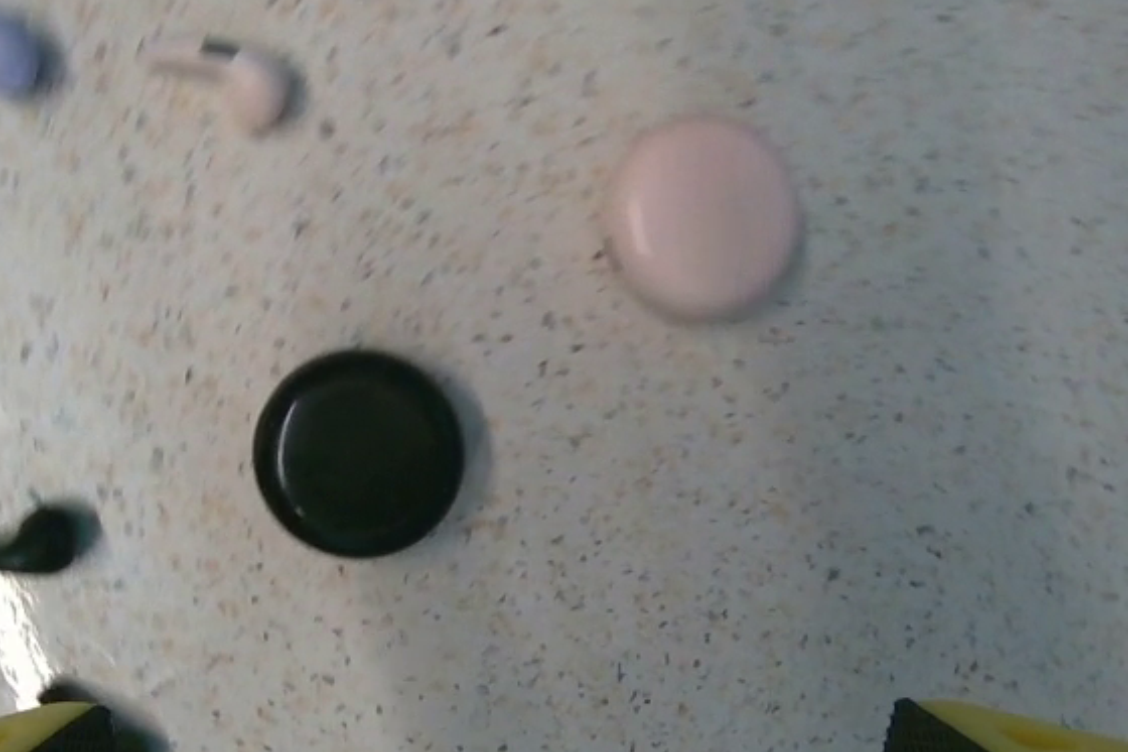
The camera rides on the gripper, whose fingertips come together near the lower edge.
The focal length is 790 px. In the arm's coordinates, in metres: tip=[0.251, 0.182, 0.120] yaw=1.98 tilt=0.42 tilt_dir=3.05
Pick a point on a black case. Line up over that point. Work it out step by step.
Black case: pixel (361, 452)
Going straight down, the gripper lands at: (410, 557)
Error right in the picture ≈ -0.011 m
Error up in the picture ≈ 0.025 m
Picture right, in the arm's axes = (cos(yaw), sin(yaw)) = (cos(1.98), sin(1.98)) = (-0.398, 0.917)
Picture up, in the arm's axes = (-sin(yaw), cos(yaw)) = (-0.917, -0.398)
Move = error right × picture right + error up × picture up = -0.011 × (-0.398, 0.917) + 0.025 × (-0.917, -0.398) = (-0.019, -0.020) m
New position = tip + move = (0.251, 0.182) + (-0.019, -0.020) = (0.232, 0.162) m
Length of the move = √((-0.019)² + (-0.020)²) = 0.028 m
Lined up already (within 0.02 m)? 0.028 ≥ 0.02, so no
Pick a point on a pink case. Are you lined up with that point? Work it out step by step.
Pink case: pixel (706, 218)
Going straight down, the gripper lands at: (410, 557)
Error right in the picture ≈ 0.071 m
Error up in the picture ≈ 0.079 m
Picture right, in the arm's axes = (cos(yaw), sin(yaw)) = (cos(1.98), sin(1.98)) = (-0.398, 0.917)
Picture up, in the arm's axes = (-sin(yaw), cos(yaw)) = (-0.917, -0.398)
Move = error right × picture right + error up × picture up = 0.071 × (-0.398, 0.917) + 0.079 × (-0.917, -0.398) = (-0.101, 0.034) m
New position = tip + move = (0.251, 0.182) + (-0.101, 0.034) = (0.150, 0.216) m
Length of the move = √((-0.101)² + 0.034²) = 0.107 m
Lined up (within 0.02 m)? 0.107 ≥ 0.02, so no
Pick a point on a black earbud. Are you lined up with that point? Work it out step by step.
Black earbud: pixel (11, 541)
Going straight down, the gripper lands at: (410, 557)
Error right in the picture ≈ -0.090 m
Error up in the picture ≈ 0.006 m
Picture right, in the arm's axes = (cos(yaw), sin(yaw)) = (cos(1.98), sin(1.98)) = (-0.398, 0.917)
Picture up, in the arm's axes = (-sin(yaw), cos(yaw)) = (-0.917, -0.398)
Move = error right × picture right + error up × picture up = -0.090 × (-0.398, 0.917) + 0.006 × (-0.917, -0.398) = (0.030, -0.085) m
New position = tip + move = (0.251, 0.182) + (0.030, -0.085) = (0.281, 0.097) m
Length of the move = √(0.030² + (-0.085)²) = 0.090 m
Lined up (within 0.02 m)? 0.090 ≥ 0.02, so no
